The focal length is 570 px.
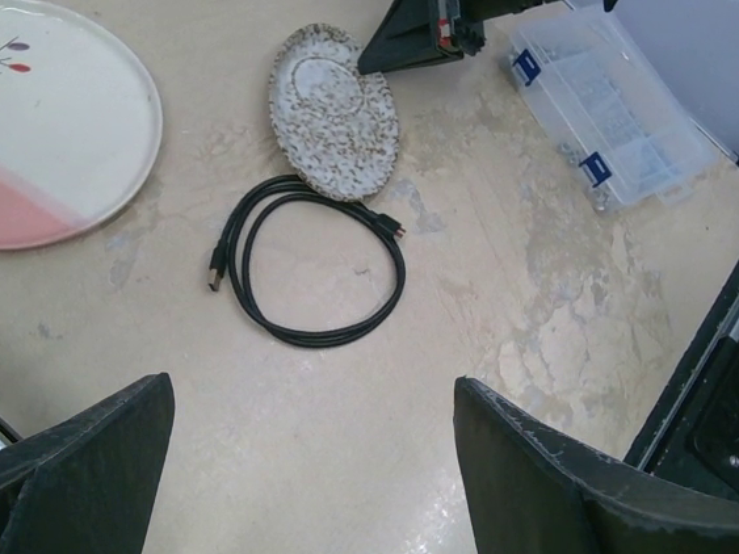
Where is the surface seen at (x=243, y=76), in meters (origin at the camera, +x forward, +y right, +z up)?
(0.479, -0.107, 0.169)

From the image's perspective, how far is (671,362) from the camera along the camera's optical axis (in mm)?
513

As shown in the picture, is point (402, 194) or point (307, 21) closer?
point (402, 194)

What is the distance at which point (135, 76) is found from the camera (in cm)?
44.0

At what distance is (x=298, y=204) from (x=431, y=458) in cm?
21.9

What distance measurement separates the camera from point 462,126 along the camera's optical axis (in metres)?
0.537

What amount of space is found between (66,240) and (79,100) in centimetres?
11.3

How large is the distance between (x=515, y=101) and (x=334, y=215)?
24.3 cm

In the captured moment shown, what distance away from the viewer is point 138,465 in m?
0.117

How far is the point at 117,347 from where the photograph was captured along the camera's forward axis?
14.37 inches

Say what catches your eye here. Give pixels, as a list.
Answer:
- clear plastic parts box (595,109)

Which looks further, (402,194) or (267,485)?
(402,194)

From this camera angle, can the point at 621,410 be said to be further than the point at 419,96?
No

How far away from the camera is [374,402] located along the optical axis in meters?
0.410

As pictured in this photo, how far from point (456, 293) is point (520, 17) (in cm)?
34.1

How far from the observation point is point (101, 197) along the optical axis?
15.40 inches

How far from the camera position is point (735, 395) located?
1.659ft

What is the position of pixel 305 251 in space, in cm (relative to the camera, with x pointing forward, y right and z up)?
(43.6, -5.0, 1.9)
